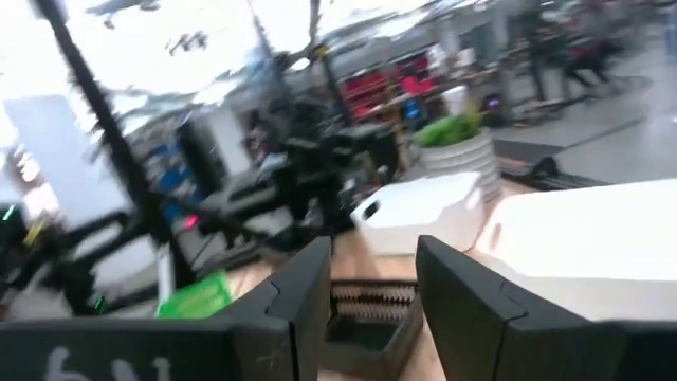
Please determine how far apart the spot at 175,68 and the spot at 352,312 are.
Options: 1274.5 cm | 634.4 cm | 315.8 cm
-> 315.8 cm
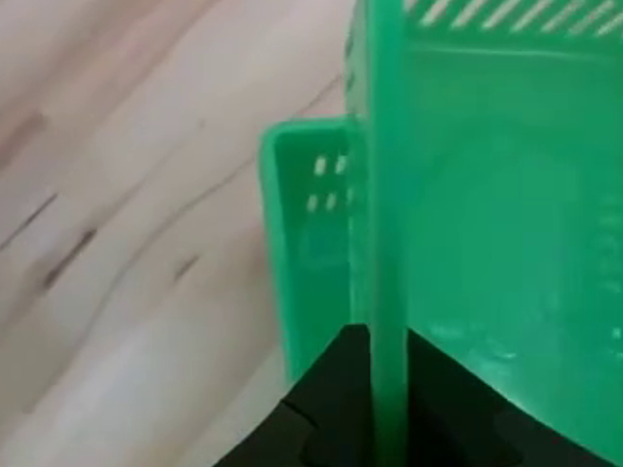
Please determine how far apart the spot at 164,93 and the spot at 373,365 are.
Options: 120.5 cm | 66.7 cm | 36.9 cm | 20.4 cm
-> 20.4 cm
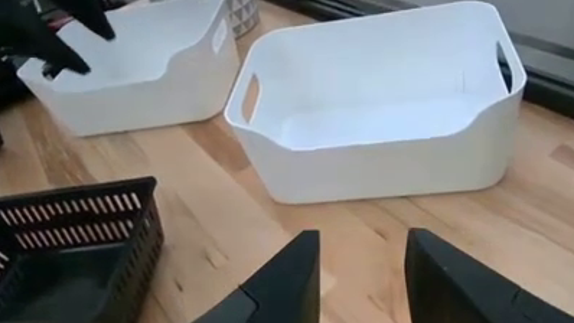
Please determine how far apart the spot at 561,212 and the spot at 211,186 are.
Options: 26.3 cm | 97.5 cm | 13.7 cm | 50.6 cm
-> 26.3 cm
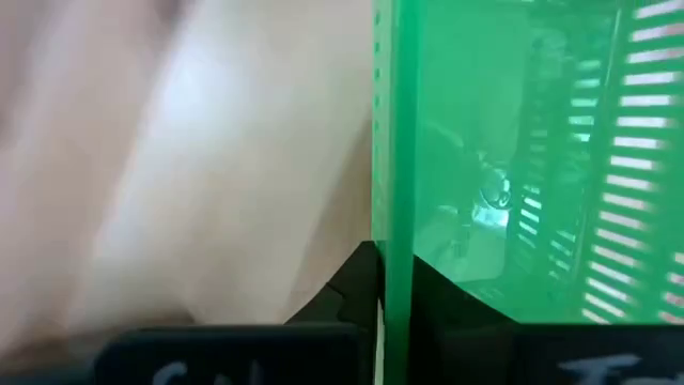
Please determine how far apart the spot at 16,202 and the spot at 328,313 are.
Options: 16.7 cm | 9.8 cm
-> 16.7 cm
